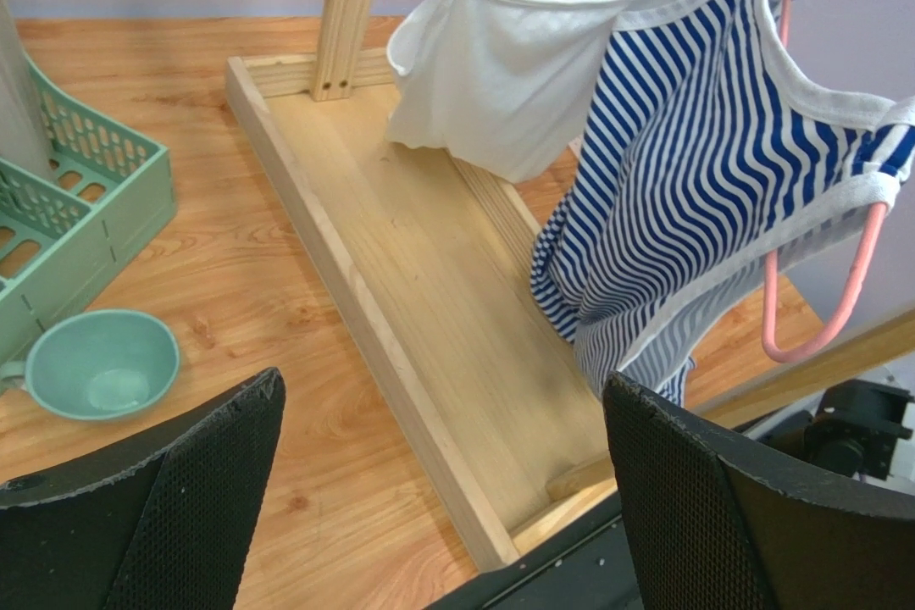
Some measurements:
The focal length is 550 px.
Suppose a robot drags the teal cup at <96, 371> a little to the left. Relative to the image, is that away from the centre or toward the centre?
Answer:
away from the centre
If you push the teal cup at <96, 371> toward the centre of the photo, on which side of it are you, left or right?
Answer:
left
